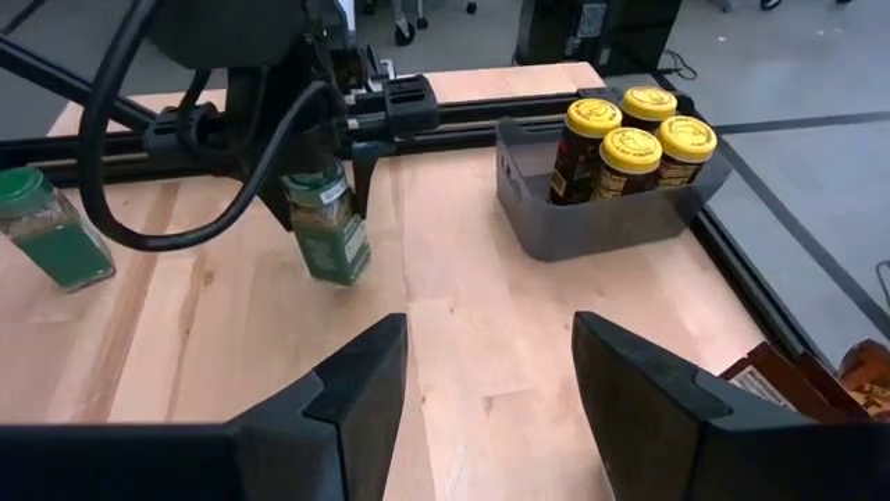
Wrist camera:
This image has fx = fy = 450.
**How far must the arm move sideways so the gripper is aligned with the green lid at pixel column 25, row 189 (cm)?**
Left: 33.3 centimetres.

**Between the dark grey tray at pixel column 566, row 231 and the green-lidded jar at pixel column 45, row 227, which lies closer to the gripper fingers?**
The dark grey tray.

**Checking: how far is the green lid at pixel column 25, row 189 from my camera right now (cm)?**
Approx. 34.1 centimetres.

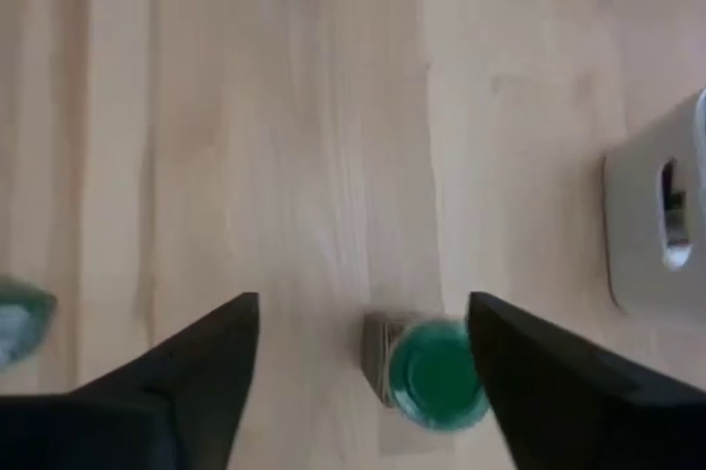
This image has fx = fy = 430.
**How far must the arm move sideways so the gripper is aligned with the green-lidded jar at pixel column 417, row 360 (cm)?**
Right: 2.7 centimetres.

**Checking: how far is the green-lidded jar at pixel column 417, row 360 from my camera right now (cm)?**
Approx. 16.9 centimetres.

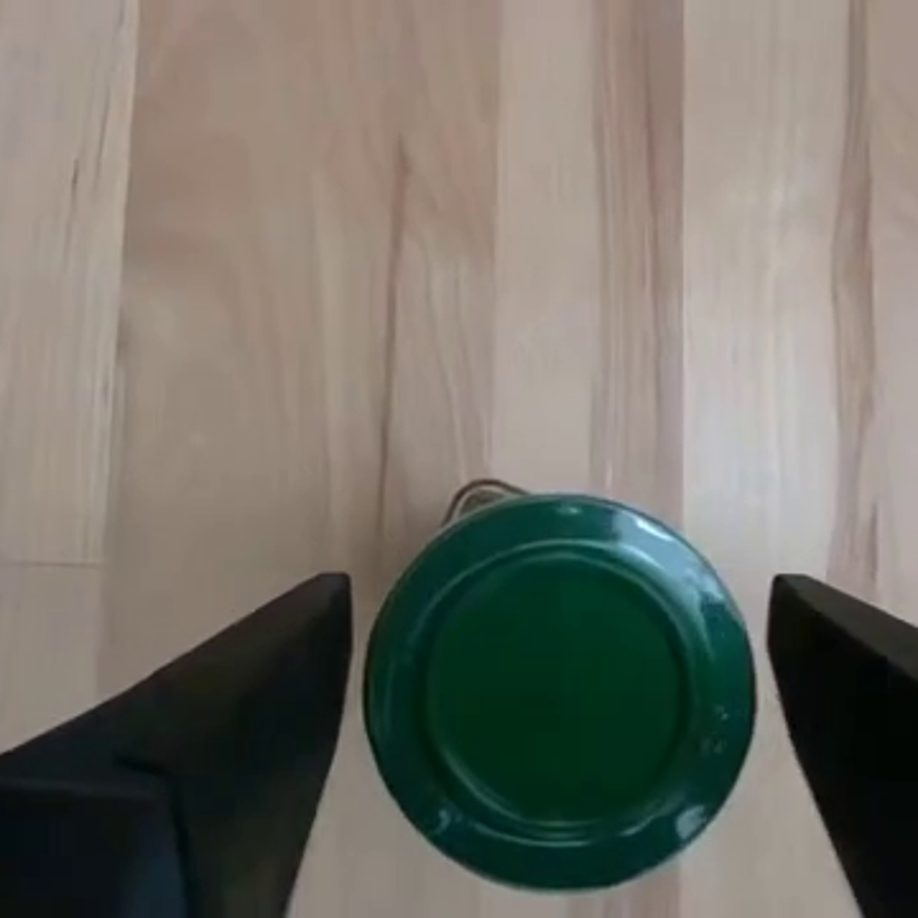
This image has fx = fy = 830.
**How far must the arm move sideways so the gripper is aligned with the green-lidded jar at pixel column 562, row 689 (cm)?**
Left: 0.2 centimetres.

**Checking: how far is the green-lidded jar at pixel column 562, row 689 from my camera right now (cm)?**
Approx. 9.3 centimetres.

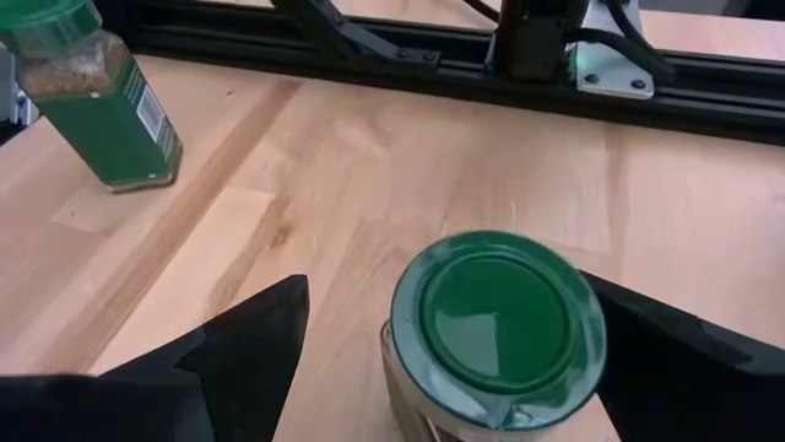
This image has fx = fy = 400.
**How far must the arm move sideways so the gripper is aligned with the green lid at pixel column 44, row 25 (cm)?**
Left: 16.8 centimetres.

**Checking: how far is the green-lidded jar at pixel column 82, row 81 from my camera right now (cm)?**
Approx. 19.7 centimetres.

